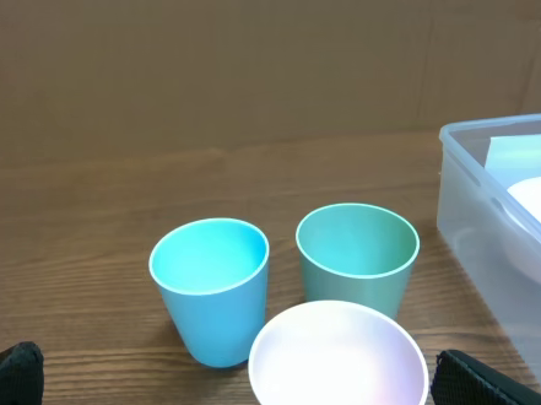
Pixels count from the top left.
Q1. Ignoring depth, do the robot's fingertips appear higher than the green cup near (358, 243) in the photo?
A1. No.

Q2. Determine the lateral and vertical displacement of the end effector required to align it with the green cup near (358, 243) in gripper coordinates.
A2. The in-plane displacement from the gripper axis to the green cup near (358, 243) amounts to 8.6 cm right and 7.1 cm down.

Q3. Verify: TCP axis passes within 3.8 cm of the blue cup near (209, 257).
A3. No

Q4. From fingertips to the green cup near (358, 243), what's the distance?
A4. Straight-line range from the fingertips to the green cup near (358, 243): 21.8 cm.

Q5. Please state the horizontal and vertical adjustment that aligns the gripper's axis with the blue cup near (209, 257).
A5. The alignment correction needed for the blue cup near (209, 257) in the gripper's own frame is 2.4 cm left and 7.8 cm down.

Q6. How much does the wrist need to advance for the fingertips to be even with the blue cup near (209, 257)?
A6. Along the gripper's pointing direction, the blue cup near (209, 257) lies ahead of the fingertips by 17.9 cm.

